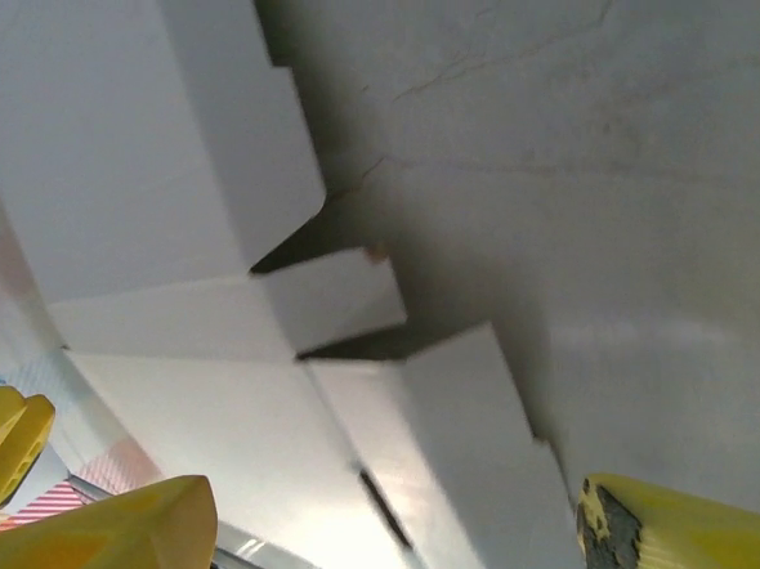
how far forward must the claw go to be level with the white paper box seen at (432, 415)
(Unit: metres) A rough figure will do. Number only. 0.04
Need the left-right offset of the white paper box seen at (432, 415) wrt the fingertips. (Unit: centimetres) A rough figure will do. right 1
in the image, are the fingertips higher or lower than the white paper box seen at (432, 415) lower
